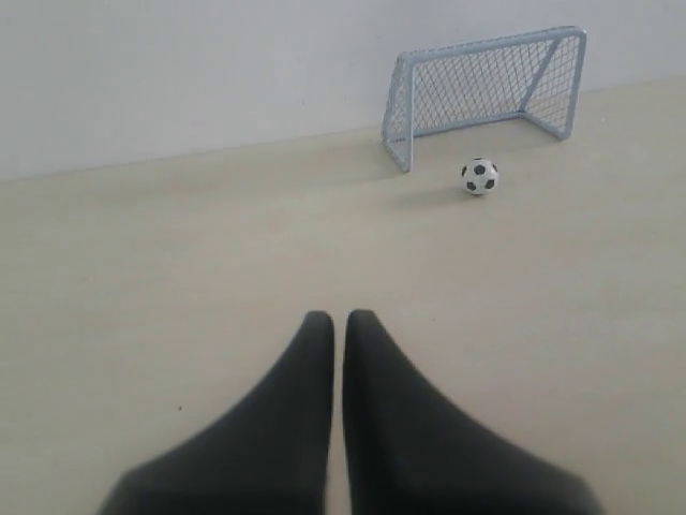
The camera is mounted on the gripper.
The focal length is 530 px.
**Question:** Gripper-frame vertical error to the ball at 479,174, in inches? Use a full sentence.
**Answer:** In the gripper frame, the vertical correction needed to align with the ball at 479,174 is 2.2 in down.

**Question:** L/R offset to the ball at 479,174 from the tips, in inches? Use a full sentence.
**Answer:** Compared with the fingertips, the ball at 479,174 sits off to the side by 5.3 in right.

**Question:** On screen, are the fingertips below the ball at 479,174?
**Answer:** Yes.

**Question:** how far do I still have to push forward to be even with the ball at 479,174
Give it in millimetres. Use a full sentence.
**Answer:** Only counting the approach direction, the ball at 479,174 is forward of the fingertip plane by 410 mm.

